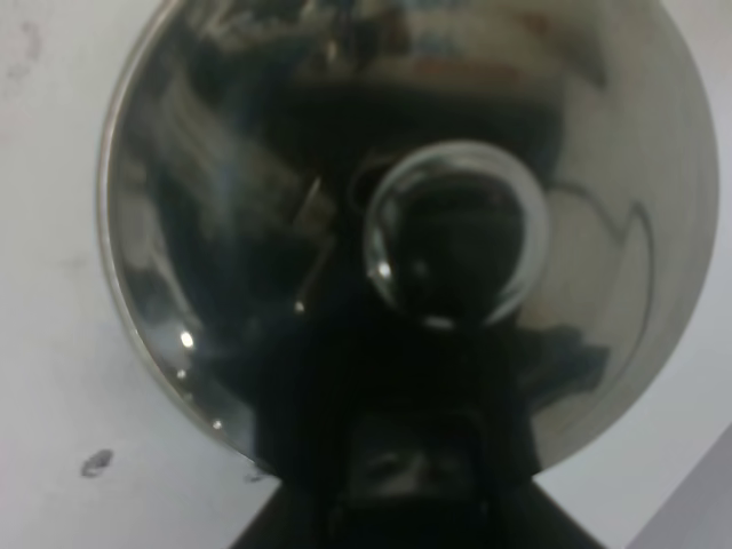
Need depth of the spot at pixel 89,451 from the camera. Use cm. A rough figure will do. About 23 cm.
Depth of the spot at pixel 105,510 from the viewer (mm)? 248 mm from the camera.
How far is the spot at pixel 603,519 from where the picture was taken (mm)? I'd say 413 mm.
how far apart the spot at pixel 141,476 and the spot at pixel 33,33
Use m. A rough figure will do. About 0.15 m apart.
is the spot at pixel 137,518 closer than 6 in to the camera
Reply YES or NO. NO
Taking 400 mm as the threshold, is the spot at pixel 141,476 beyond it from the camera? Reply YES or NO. NO
